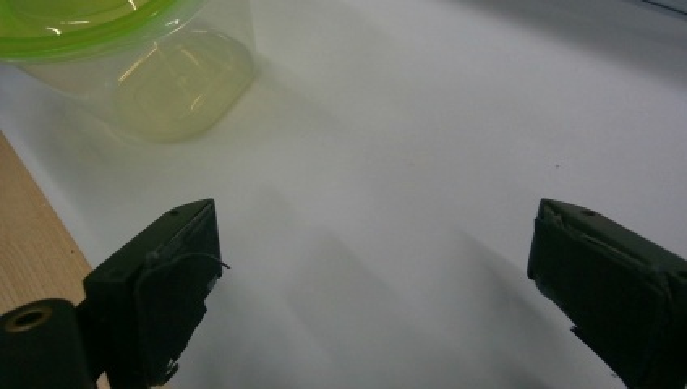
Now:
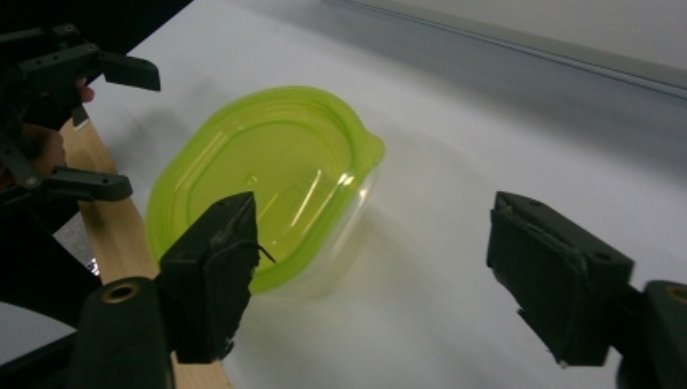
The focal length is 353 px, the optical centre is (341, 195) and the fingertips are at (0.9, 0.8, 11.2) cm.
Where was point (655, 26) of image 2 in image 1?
out of view
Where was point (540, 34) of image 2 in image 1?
out of view
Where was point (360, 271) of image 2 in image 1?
[241, 114]
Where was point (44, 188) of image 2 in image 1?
out of view
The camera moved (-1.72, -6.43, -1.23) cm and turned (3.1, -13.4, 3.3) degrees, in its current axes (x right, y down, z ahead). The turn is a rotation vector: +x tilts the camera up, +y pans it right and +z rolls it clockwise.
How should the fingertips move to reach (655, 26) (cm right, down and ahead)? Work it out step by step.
Same point in image 1: out of view, so can't triangulate
Estimated depth ≈ 17.4 cm
Right of the camera = (x - centre x) * depth / focal length = (655 - 341) * 17.4 / 353 = 15.5 cm
Down from the camera = (y - centre y) * depth / focal length = (26 - 195) * 17.4 / 353 = -8.3 cm
Offset = (right, down, depth) - fingertips = (15.5, -8.3, 17.4) - (0.9, 0.8, 11.2) = (14.6, -9.1, 6.2) cm
Between the fingers? no
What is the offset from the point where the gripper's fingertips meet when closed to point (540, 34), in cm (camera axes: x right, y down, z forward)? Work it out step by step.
Same point in image 1: out of view, so can't triangulate
Estimated depth ≈ 19.6 cm
Right of the camera = (x - centre x) * depth / focal length = (540 - 341) * 19.6 / 353 = 11.0 cm
Down from the camera = (y - centre y) * depth / focal length = (34 - 195) * 19.6 / 353 = -8.9 cm
Offset = (right, down, depth) - fingertips = (11.0, -8.9, 19.6) - (0.9, 0.8, 11.2) = (10.1, -9.7, 8.4) cm
Between the fingers? no
